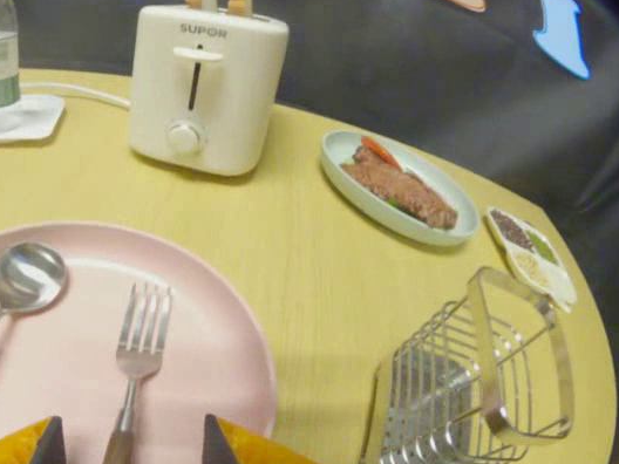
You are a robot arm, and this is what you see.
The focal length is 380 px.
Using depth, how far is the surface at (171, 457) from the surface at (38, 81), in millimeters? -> ~662 millimeters
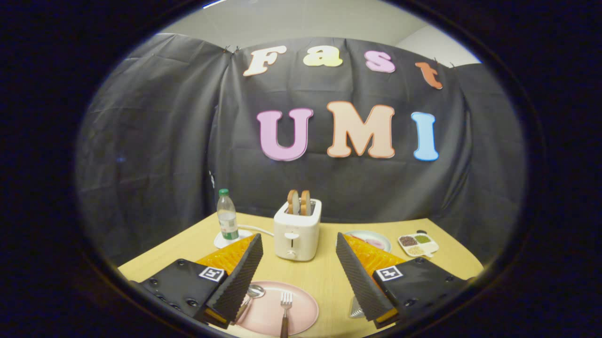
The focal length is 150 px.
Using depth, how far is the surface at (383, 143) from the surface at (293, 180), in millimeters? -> ~518 millimeters
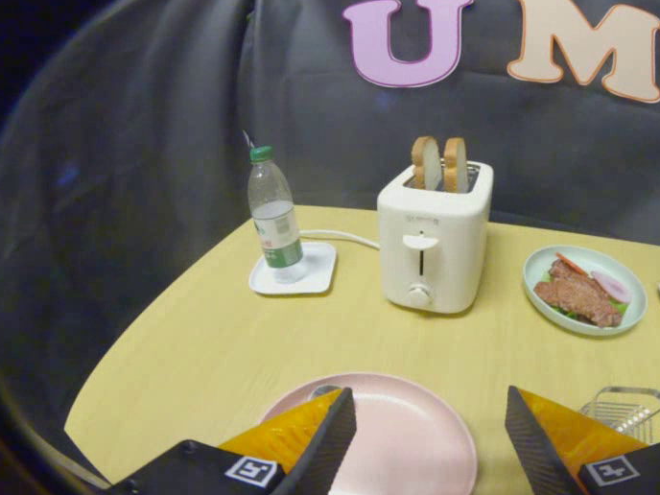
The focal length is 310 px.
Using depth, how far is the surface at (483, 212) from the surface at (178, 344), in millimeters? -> ~488 millimeters
